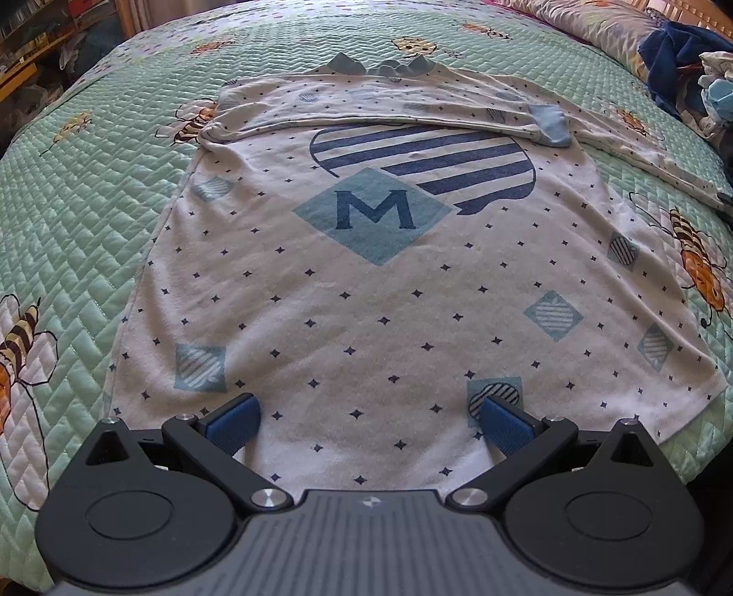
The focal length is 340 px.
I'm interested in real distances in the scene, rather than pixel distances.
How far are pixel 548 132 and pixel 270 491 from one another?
0.344m

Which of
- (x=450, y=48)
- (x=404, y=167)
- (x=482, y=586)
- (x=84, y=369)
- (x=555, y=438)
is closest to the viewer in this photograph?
(x=482, y=586)

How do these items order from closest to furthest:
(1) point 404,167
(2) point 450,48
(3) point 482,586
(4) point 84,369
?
(3) point 482,586 < (4) point 84,369 < (1) point 404,167 < (2) point 450,48

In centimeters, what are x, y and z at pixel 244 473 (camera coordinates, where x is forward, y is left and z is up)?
(6.8, 2.9, -3.5)

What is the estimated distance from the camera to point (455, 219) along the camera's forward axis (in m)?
0.198

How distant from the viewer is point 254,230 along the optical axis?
0.620 ft

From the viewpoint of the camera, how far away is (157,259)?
0.178 m

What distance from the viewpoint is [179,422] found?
87 millimetres

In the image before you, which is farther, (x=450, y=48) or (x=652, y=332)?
(x=450, y=48)

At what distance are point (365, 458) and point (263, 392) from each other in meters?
0.054

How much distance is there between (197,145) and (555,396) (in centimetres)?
33.0

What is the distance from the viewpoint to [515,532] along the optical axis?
4.7cm

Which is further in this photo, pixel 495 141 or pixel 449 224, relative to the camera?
pixel 495 141

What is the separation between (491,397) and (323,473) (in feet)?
0.253

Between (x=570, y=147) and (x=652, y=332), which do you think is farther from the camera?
(x=570, y=147)

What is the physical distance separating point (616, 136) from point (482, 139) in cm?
21.6

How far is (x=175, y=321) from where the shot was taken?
160 mm

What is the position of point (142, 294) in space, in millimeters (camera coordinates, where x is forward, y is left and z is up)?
(167, 133, 13)

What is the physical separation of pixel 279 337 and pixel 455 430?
0.091 m

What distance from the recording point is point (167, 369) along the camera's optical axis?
148 mm

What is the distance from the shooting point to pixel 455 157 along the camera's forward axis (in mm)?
232

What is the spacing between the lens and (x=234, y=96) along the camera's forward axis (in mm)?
275

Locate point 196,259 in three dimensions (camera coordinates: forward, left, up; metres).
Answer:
(0.180, 0.102, 0.033)
